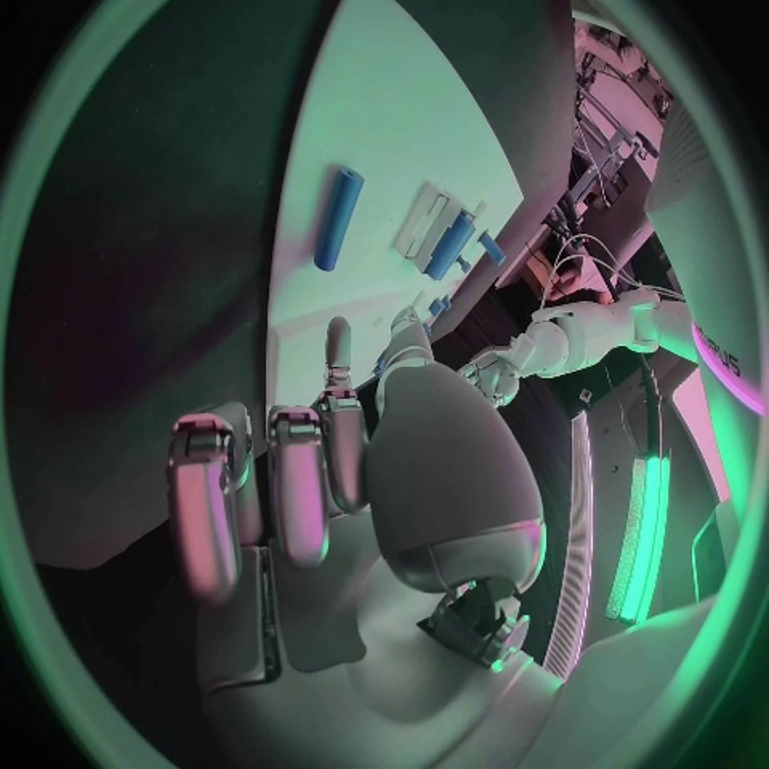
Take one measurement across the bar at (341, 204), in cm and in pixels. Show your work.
Physical size ~ 4.8 cm
Edges: (320, 268), (353, 170)
Apparent size = sqrt((353 - 320)**2 + (268 - 170)**2) = 103 px
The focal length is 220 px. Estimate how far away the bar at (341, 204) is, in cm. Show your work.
Distance from the camera = focal length * physical size / apparent size = 220 * 4.8 / 103 = 10.3 cm
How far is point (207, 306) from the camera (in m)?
0.100
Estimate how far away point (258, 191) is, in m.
0.079
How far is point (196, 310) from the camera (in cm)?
9.5
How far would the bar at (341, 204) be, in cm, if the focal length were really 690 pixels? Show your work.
Distance from the camera = focal length * physical size / apparent size = 690 * 4.8 / 103 = 32.2 cm
